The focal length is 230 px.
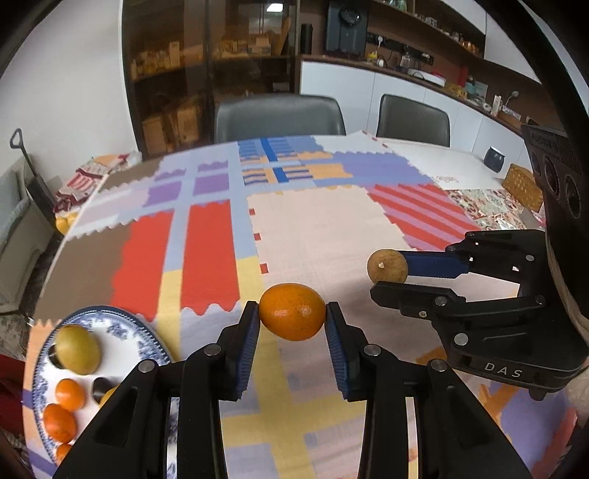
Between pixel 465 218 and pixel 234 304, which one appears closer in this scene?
pixel 234 304

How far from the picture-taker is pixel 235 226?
0.283m

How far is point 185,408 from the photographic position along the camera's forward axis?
0.048 m

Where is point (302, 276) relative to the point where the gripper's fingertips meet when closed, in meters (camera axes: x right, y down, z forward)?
(0.011, -0.008, 0.102)

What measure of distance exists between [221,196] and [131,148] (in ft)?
4.537

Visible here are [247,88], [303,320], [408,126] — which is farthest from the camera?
[247,88]

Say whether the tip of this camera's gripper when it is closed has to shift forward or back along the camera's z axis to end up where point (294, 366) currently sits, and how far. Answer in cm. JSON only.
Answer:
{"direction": "forward", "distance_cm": 3.8}

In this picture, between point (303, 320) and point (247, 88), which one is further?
point (247, 88)

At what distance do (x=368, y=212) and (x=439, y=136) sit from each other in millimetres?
798

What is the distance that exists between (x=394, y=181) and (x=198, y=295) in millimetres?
390

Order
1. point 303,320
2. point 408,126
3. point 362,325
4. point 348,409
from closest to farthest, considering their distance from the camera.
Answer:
point 303,320 < point 348,409 < point 362,325 < point 408,126

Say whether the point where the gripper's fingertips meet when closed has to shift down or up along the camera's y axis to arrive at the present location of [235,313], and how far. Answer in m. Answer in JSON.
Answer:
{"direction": "down", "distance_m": 0.023}

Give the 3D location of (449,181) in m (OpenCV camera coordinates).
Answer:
(0.386, -0.171, 0.439)

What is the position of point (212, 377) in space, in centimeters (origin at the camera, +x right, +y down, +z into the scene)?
(-2.7, 4.4, 6.6)

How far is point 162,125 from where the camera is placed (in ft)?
3.053

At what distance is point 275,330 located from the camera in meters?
0.114

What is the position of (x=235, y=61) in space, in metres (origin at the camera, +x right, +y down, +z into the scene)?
(-0.284, -0.955, 0.822)

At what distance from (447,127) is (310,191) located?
881mm

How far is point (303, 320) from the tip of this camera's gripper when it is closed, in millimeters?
21

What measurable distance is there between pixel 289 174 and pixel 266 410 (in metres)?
0.352

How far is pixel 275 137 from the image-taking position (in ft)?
1.755

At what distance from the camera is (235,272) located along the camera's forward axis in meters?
0.233

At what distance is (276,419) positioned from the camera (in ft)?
0.448

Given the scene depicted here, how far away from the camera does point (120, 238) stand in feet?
0.859

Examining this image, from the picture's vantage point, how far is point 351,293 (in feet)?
0.722

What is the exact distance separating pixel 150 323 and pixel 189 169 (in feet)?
1.078

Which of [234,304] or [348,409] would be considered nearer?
[348,409]
